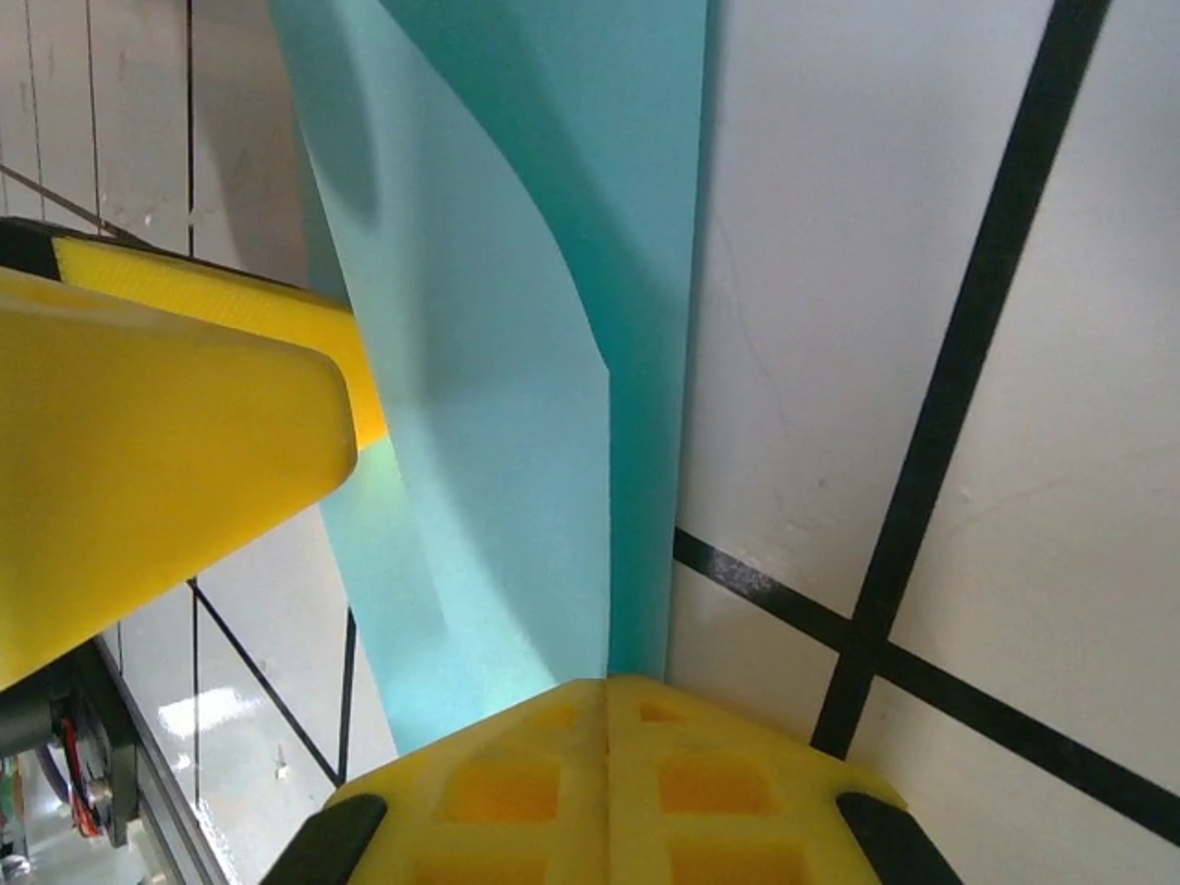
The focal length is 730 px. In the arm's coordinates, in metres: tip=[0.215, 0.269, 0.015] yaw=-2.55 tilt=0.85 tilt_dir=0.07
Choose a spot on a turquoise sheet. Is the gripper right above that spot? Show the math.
Turquoise sheet: pixel (502, 146)
Where the gripper would land: (634, 705)
Offset right in the picture ≈ -0.014 m
Offset up in the picture ≈ 0.074 m
Picture right, in the arm's axes = (cos(yaw), sin(yaw)) = (cos(-2.55), sin(-2.55)) = (-0.830, -0.558)
Picture up, in the arm's axes = (-sin(yaw), cos(yaw)) = (0.558, -0.830)
Move = offset right × picture right + offset up × picture up = -0.014 × (-0.830, -0.558) + 0.074 × (0.558, -0.830) = (0.053, -0.054) m
Goal = tip + move = (0.215, 0.269) + (0.053, -0.054) = (0.268, 0.215) m
Length of the move = √(0.053² + (-0.054)²) = 0.076 m
Lined up (within 0.02 m)? 0.076 ≥ 0.02, so no
